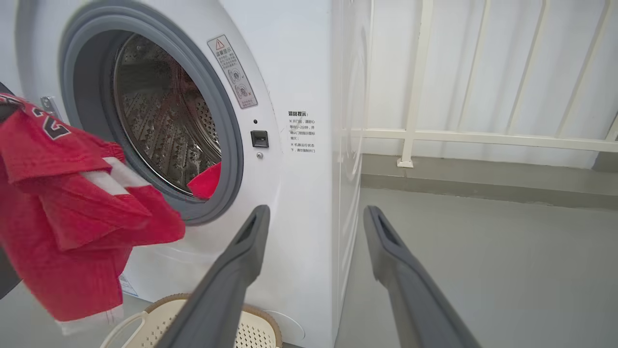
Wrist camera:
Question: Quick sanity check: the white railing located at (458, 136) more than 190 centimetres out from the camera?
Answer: Nope

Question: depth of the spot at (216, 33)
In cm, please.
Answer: About 25.0 centimetres

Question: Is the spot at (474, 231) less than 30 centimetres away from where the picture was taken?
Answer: Nope

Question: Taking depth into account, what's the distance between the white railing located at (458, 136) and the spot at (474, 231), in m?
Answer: About 0.374 metres

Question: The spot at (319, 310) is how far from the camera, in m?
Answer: About 0.379 metres

